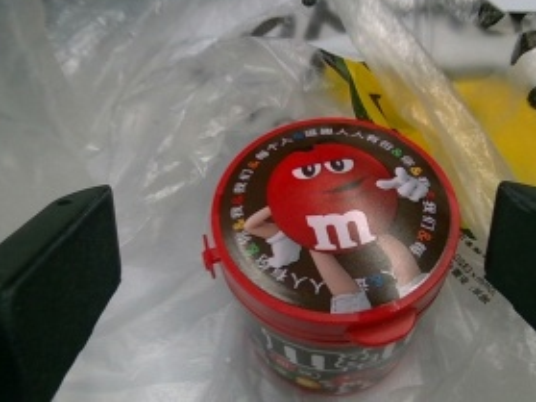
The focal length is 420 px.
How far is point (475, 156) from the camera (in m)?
0.112
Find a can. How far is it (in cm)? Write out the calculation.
Pixel: (337, 210)
Edge pixels: (218, 187), (429, 305)
Span in the image = sqrt((429 - 218)^2 + (305 - 187)^2) = 242 px
Physical span: about 6.2 cm
Depth = focal length * physical span / span in the image = 420 * 6.2 / 242 = 10.8 cm
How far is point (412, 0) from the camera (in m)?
0.128
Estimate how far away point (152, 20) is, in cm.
17.3
